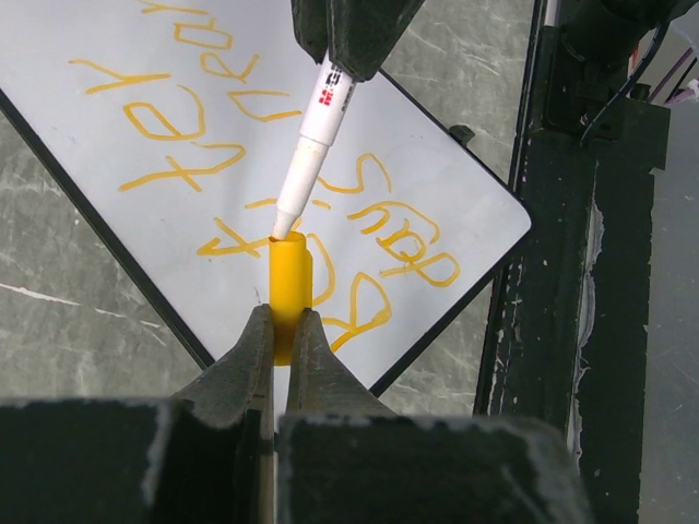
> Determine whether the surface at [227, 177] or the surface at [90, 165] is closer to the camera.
the surface at [90, 165]
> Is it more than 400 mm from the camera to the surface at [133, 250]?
no
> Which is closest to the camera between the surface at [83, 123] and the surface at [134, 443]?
the surface at [134, 443]
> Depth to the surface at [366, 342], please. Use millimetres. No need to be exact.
238 mm
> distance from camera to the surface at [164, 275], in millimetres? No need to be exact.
207 mm
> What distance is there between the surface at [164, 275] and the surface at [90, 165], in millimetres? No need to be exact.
71 mm
